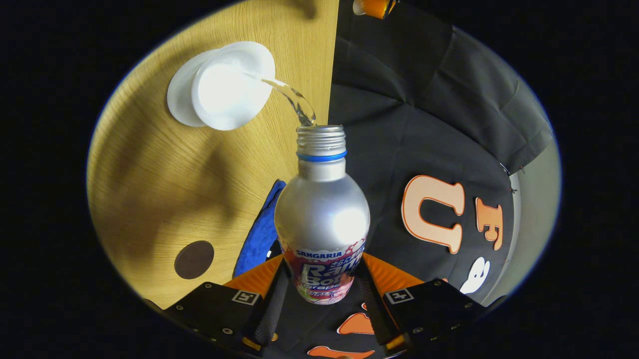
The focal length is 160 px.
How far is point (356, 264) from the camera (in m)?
0.096
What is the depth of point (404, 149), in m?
0.534
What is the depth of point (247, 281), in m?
0.076
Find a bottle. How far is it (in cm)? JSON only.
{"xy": [322, 214], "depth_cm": 7.2}
